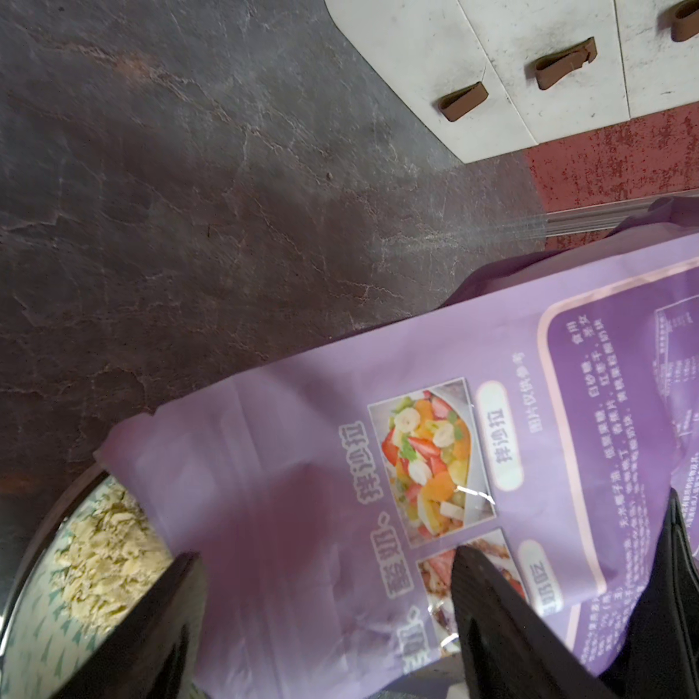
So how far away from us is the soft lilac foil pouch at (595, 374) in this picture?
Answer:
about 12.8 centimeters
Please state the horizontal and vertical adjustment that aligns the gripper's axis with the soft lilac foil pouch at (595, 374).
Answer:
right 8.7 centimeters and up 2.2 centimeters
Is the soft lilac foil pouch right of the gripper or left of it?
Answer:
right
